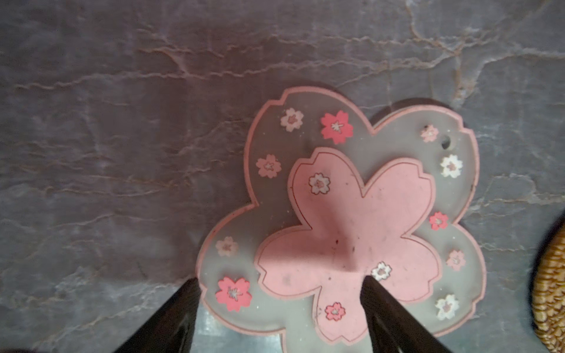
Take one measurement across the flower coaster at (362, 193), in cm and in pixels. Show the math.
True size ≈ 13.5 cm
Edge pixels: (237, 210), (478, 246)
Size in pixels = √((478 − 237)² + (246 − 210)²) = 244 px
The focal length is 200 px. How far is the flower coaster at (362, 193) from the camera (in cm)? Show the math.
Depth = focal length × true size / size in pixels = 200 × 13.5 / 244 = 11.1 cm
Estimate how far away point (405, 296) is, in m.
0.11
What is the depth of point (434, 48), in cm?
9.7
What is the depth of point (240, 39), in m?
0.09
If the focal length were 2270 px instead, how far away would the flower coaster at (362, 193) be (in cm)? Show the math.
Depth = focal length × true size / size in pixels = 2270 × 13.5 / 244 = 125.6 cm
